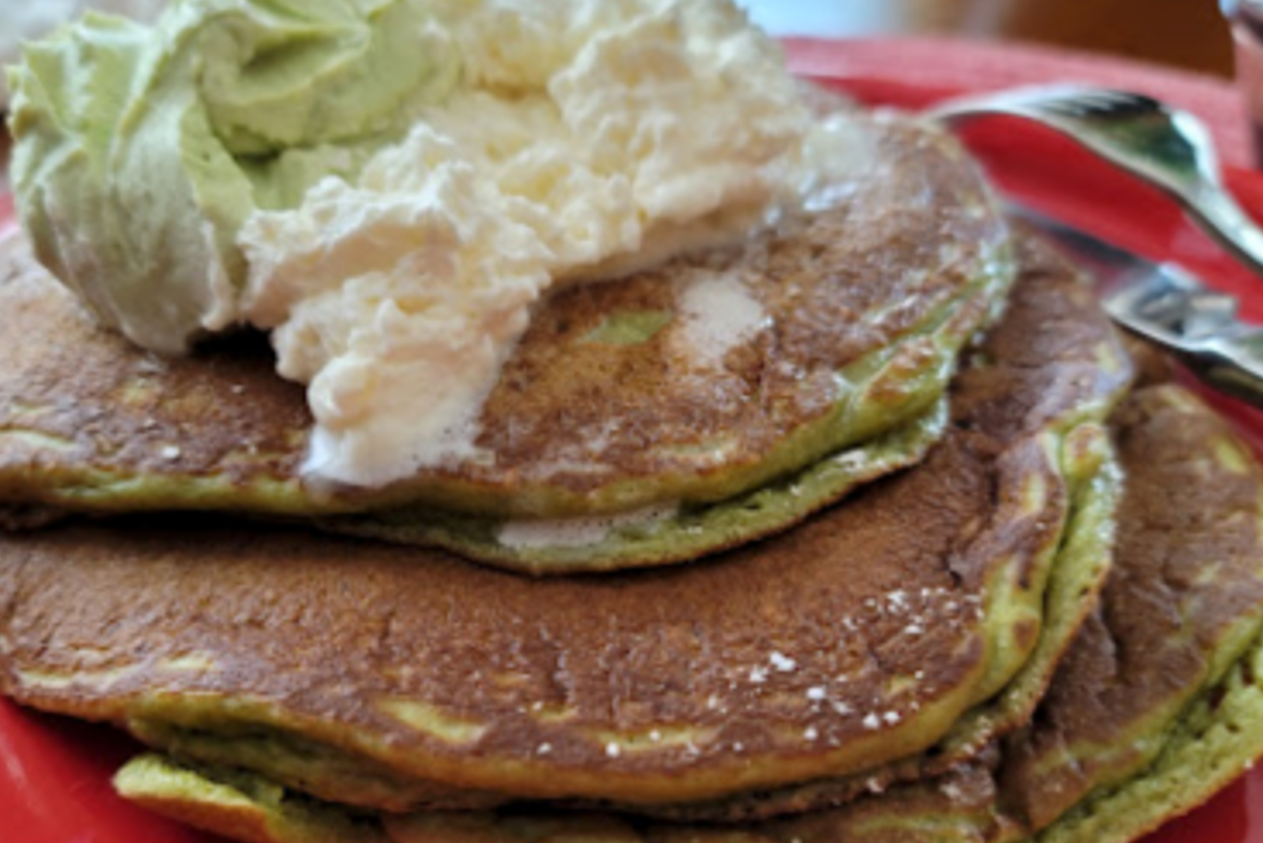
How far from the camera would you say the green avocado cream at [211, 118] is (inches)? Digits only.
12.4
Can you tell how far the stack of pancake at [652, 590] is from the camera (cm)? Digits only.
29.5
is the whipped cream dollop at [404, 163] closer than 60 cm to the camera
yes
